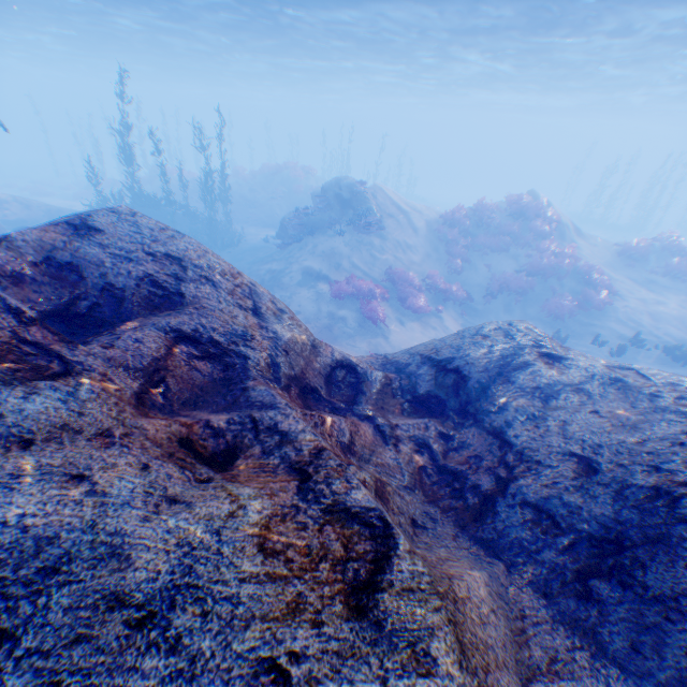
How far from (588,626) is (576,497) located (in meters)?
1.20

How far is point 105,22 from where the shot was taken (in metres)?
24.8

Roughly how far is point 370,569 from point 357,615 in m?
0.31

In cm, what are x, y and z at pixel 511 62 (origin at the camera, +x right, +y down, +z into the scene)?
(1318, -2203, 2695)

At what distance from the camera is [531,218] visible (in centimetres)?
1908

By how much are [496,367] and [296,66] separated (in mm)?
40778

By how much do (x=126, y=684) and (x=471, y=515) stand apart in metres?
3.49

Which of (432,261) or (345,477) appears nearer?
(345,477)

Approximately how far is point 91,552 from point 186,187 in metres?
23.9

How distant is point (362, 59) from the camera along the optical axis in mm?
29750

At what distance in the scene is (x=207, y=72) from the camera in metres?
42.4

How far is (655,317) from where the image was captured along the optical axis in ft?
50.3

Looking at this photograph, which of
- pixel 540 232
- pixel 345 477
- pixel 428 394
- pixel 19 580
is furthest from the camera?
pixel 540 232

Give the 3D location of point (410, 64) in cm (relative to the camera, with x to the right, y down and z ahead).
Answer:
(591, -2456, 3028)

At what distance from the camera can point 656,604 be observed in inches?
109

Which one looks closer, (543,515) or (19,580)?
(19,580)

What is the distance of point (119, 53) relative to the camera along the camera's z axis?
35.2 meters

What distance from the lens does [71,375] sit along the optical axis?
2881mm

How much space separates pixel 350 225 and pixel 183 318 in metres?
15.6

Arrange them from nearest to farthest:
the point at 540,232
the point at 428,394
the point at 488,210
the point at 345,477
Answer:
the point at 345,477 < the point at 428,394 < the point at 540,232 < the point at 488,210

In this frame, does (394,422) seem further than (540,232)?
No

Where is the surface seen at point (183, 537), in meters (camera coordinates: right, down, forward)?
(-0.95, 1.15, 2.04)

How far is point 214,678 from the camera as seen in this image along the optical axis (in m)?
1.58
